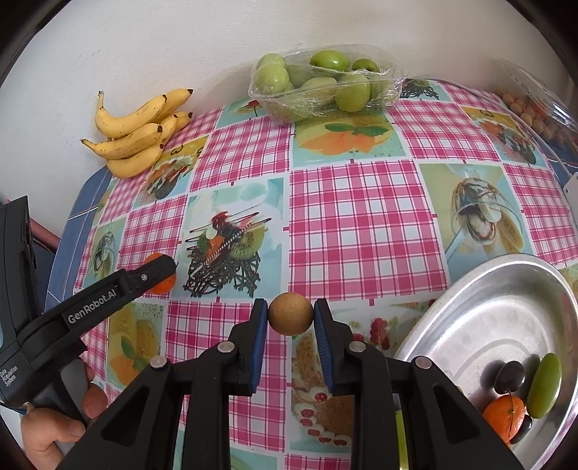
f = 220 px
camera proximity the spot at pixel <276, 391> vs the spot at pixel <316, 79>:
spot at pixel <276, 391>
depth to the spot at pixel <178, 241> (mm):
220
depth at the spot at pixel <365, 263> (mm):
160
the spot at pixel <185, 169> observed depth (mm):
266
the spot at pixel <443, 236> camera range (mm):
148
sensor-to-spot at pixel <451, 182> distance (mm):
160
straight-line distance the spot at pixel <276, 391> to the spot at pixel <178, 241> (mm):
177
